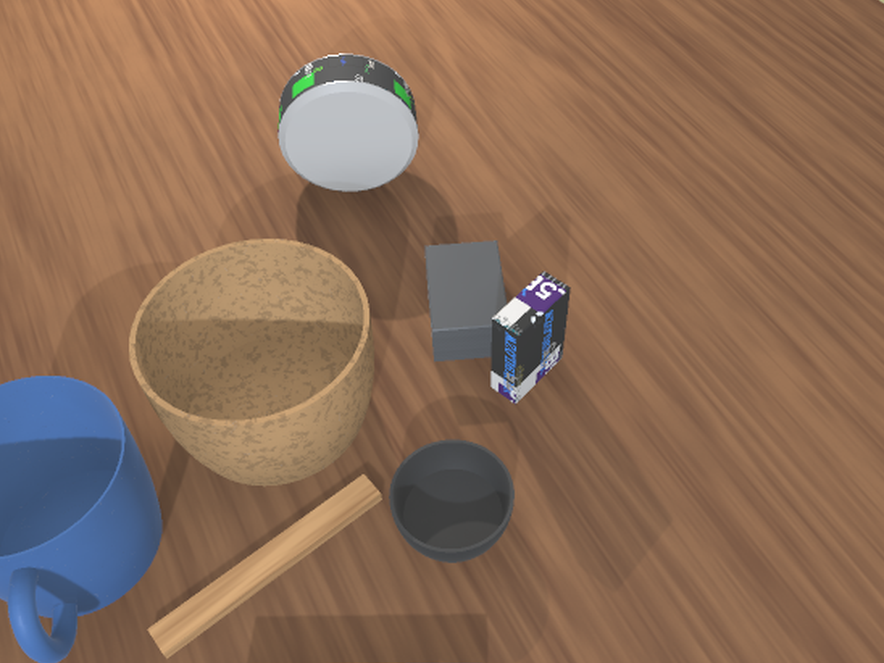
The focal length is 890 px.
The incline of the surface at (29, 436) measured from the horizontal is 86 degrees.
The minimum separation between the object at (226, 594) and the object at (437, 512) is 1.0 cm.
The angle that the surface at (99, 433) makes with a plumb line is 4 degrees.
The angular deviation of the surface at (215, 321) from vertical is 9 degrees.
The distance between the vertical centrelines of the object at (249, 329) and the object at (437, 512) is 11.5 cm.
